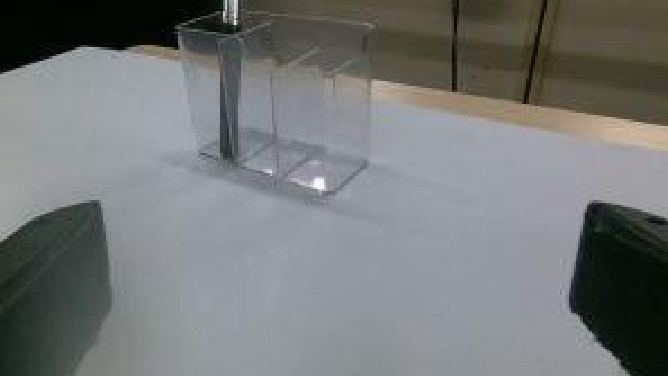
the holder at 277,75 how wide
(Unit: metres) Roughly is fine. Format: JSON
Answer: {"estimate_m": 0.13}
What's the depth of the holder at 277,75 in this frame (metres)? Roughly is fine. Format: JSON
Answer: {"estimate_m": 0.30}
